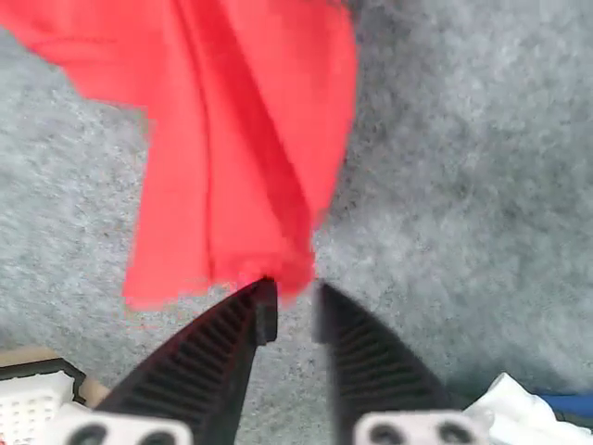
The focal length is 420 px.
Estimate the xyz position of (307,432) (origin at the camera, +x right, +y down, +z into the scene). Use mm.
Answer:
(1, 134, 269)

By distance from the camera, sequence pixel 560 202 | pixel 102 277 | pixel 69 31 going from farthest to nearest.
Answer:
1. pixel 102 277
2. pixel 560 202
3. pixel 69 31

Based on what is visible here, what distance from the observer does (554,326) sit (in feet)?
0.741

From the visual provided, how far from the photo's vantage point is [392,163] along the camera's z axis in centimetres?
18.9

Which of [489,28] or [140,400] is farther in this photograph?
[489,28]

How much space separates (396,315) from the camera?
226 mm

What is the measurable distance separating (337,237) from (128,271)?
0.110 m

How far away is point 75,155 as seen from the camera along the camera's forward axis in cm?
19.2

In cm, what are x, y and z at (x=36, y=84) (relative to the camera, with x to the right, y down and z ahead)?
(-11.5, -5.9, 17.8)

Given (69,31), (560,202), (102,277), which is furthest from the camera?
(102,277)

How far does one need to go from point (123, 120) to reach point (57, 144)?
3.4cm

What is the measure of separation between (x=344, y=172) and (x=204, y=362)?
118mm

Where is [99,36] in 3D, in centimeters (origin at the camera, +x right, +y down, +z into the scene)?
(-7.9, -7.1, 16.0)

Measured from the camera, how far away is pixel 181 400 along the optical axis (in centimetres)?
8.3

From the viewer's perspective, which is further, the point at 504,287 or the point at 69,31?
the point at 504,287

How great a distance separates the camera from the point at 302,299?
0.224 metres

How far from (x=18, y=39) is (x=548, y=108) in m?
0.213

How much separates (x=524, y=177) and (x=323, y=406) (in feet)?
0.571

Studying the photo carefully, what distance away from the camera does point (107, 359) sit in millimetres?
245

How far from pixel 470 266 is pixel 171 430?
17.5 cm

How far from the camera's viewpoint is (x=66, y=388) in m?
0.245

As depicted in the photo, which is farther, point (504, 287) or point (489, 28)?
point (504, 287)

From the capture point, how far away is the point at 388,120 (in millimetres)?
180
